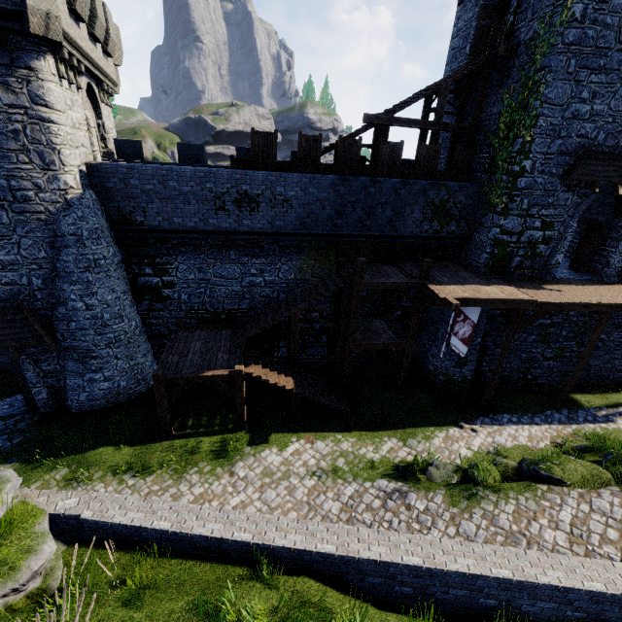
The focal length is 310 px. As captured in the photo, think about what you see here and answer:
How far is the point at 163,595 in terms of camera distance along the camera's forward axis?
15.9 ft

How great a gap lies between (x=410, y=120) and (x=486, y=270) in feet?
26.6

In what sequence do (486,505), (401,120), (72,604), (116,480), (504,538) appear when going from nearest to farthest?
(72,604) → (504,538) → (486,505) → (116,480) → (401,120)

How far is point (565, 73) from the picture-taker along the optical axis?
11.8 m

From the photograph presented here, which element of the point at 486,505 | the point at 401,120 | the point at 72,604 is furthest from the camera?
the point at 401,120

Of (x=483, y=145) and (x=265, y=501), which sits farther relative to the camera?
(x=483, y=145)

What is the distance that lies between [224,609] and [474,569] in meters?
4.13

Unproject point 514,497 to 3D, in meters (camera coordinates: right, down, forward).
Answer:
(6.40, 5.85, 9.78)

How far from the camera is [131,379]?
14422 mm

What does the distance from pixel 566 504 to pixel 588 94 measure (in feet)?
49.0

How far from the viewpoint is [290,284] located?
1653 cm

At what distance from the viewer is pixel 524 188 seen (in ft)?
44.4

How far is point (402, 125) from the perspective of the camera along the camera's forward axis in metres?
14.7

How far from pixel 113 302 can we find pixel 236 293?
5.49m

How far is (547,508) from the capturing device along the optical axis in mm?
9344

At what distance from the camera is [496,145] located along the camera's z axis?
14.3m

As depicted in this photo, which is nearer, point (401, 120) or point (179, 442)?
point (179, 442)

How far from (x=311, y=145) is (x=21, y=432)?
57.7 feet

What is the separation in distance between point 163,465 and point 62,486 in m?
3.40

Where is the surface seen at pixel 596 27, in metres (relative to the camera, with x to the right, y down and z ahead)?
(10.33, -10.26, 11.27)

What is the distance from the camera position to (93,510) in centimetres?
580

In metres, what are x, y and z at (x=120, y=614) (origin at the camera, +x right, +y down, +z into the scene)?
(-2.77, 4.43, 4.54)

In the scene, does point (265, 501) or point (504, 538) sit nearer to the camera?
point (504, 538)
